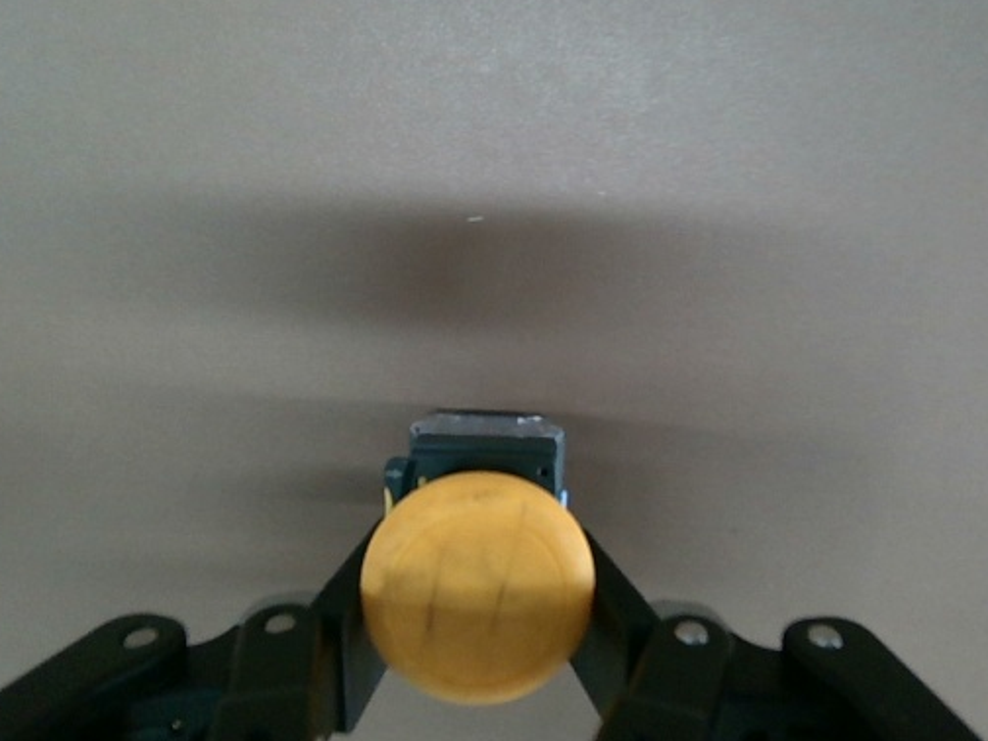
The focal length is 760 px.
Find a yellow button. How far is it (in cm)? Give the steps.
Position in the image: (477, 571)
Edge pixels: (361, 588), (592, 588)
Apparent span = 592 − 361 = 231 px
Actual span ≈ 3.8 cm
Distance from the camera = focal length × actual span / apparent span = 760 × 3.8 / 231 = 12.5 cm
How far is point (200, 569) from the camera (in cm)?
21.2
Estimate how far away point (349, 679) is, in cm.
11.7
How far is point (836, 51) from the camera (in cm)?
19.2
